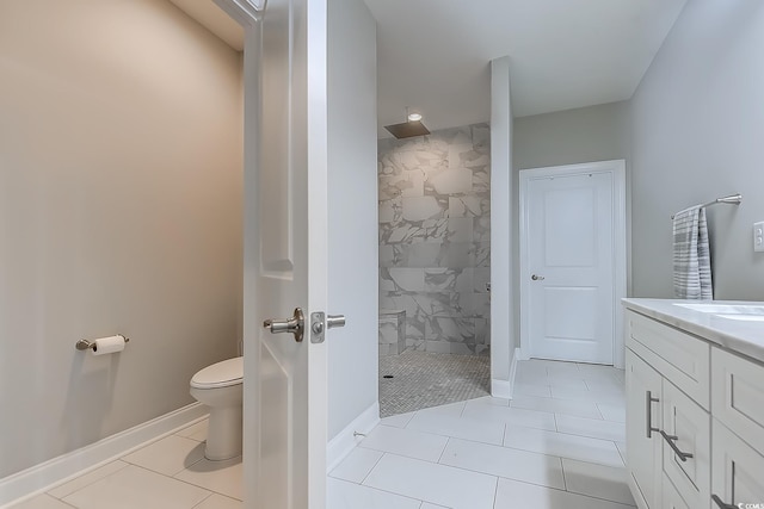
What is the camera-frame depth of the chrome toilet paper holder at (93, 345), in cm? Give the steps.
Edge pixels: (75, 346), (129, 339)
Actual size parallel to the image plane ≈ 27.9 cm
Apparent size = √((129 - 75)² + (346 - 339)²) = 54 px
Focal length ≈ 340 px
Depth = focal length · actual size / apparent size = 340 · 27.9 / 54 = 175.7 cm
